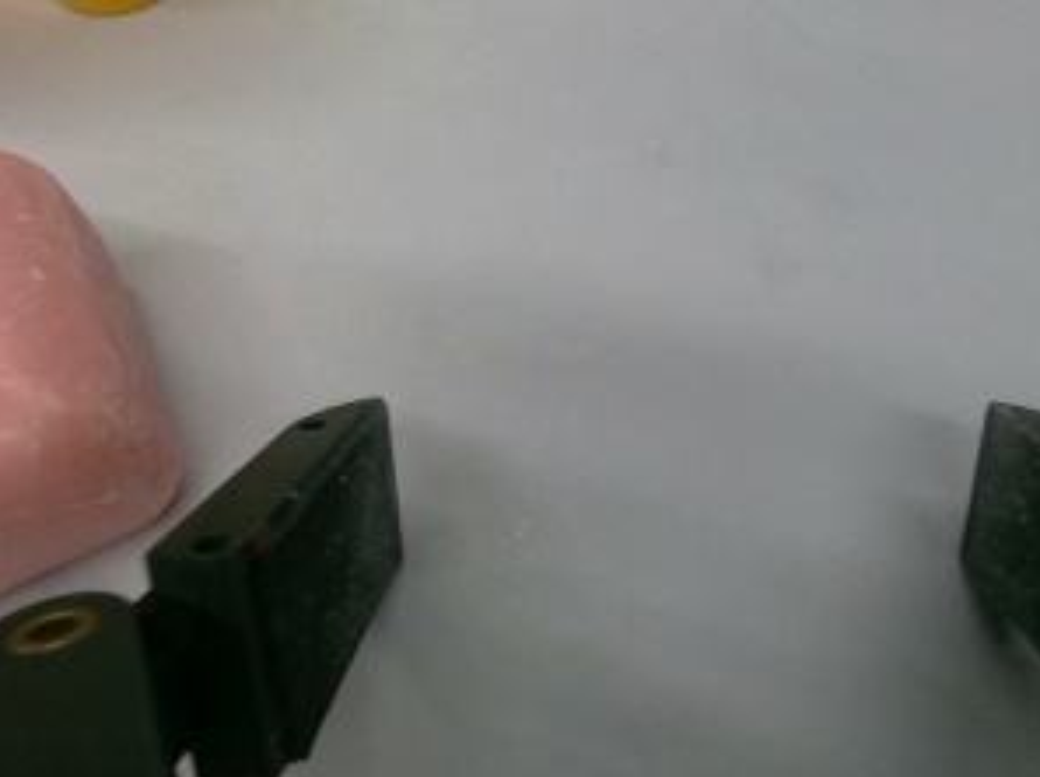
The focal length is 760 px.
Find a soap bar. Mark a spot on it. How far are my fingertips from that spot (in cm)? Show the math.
Where the fingertips would meet: at (678, 463), depth ≈ 11.2 cm
Soap bar: at (29, 460), depth ≈ 8.2 cm
Ahead = object depth − fingertip depth = 8.2 − 11.2 = -3.0 cm
Right of the fingertips ≈ -7.3 cm
Down from the fingertips ≈ -0.2 cm
Straight-line distance = √(ahead² + right² + down²) = √((-3.0)² + (-7.3)² + (-0.2)²) = 7.9 cm
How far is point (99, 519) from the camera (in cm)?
9.1
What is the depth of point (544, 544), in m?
0.105
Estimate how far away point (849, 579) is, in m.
0.103
